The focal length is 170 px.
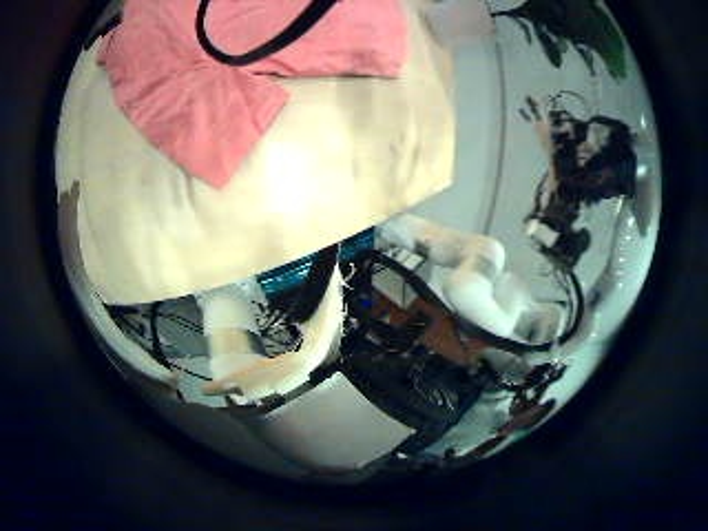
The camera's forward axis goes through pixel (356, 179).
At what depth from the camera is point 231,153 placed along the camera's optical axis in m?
0.17

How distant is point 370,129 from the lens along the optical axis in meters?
0.33

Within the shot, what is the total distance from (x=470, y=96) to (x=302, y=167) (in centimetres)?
109.5

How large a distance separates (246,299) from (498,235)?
1.31 m

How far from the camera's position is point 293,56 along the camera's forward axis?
0.611 feet

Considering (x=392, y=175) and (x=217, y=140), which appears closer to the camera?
(x=217, y=140)

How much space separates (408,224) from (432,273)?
1.29 meters

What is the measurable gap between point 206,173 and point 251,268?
0.546ft

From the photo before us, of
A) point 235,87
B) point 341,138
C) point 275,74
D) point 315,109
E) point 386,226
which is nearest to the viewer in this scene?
point 235,87

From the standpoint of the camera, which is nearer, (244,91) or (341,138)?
(244,91)

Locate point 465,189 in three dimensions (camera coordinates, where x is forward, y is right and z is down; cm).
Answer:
(100.4, 73.5, 6.7)

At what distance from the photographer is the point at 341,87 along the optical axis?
0.27 metres

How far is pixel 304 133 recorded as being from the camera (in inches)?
9.68

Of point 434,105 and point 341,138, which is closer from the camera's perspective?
point 341,138

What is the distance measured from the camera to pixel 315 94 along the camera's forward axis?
24.2 cm

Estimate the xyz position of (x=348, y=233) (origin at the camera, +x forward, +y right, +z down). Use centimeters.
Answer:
(34.3, -1.7, 11.4)

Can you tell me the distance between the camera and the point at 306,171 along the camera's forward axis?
0.853 ft

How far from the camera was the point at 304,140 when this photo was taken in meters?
0.25

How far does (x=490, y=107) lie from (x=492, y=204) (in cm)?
60.0

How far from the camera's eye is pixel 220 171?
0.555 feet

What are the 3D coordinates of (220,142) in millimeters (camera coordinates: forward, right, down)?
(167, -168, -45)

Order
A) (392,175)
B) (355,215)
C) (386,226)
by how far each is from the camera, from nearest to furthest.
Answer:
(355,215) < (392,175) < (386,226)

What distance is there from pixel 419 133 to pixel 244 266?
49.2cm
